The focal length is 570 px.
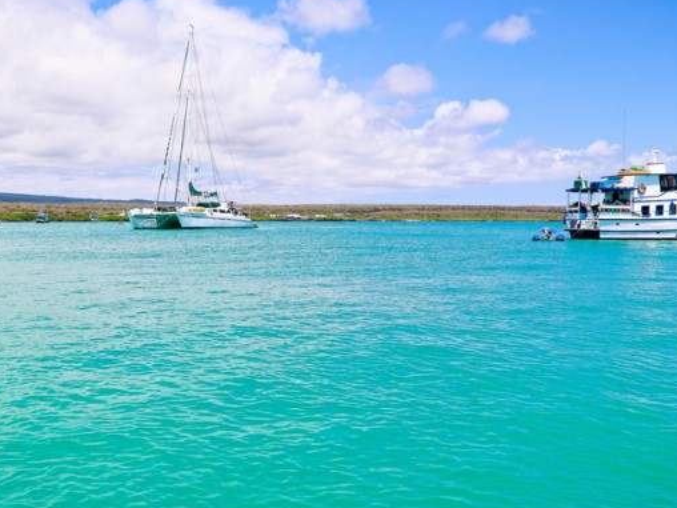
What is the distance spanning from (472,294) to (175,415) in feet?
100.0

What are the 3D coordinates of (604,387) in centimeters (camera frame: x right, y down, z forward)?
(950, 480, 2063)

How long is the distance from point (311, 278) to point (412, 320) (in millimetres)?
21176

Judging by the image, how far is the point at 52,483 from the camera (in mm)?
12816

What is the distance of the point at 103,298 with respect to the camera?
39570mm

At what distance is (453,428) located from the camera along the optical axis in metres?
16.4

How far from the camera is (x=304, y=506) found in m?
12.1

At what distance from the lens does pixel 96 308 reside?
35325 mm

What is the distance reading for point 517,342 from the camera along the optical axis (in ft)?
90.0

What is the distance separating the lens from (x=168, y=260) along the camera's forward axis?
6849cm

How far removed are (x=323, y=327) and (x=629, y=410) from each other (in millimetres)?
15937

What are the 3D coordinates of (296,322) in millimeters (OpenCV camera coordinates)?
(-2395, 3866, 31943)

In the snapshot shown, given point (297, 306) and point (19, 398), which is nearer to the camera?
point (19, 398)

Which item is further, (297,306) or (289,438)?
(297,306)

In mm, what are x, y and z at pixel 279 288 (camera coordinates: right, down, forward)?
(-4803, 2829, 45526)

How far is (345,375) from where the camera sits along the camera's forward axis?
21555mm

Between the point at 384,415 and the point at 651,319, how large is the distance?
23.5m

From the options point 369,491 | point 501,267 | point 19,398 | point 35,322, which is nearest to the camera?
point 369,491

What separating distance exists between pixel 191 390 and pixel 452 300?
24.3 meters

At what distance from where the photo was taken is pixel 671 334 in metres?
29.7

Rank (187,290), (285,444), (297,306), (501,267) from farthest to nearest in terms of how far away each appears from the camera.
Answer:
(501,267) → (187,290) → (297,306) → (285,444)

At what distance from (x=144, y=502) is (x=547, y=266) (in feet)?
195

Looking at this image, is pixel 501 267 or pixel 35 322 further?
pixel 501 267
